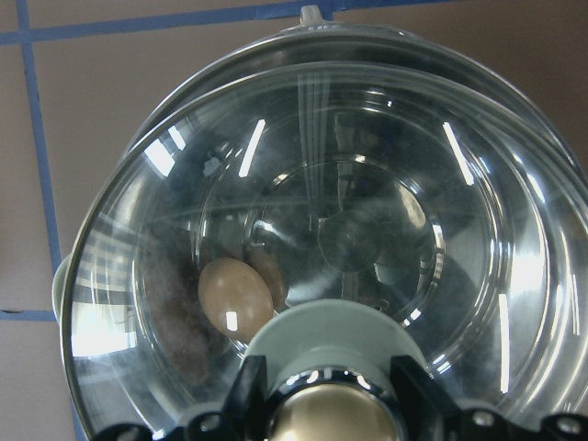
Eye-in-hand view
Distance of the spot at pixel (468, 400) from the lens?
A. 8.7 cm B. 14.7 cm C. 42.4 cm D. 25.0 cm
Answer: D.
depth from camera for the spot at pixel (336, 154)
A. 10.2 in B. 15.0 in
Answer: A.
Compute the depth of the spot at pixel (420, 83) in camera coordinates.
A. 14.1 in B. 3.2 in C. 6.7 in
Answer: C.
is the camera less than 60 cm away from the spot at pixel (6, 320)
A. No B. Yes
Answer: B.
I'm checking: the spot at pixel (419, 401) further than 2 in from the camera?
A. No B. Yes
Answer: B.
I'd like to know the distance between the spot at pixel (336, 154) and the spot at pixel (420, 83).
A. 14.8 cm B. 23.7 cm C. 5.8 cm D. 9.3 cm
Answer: D.
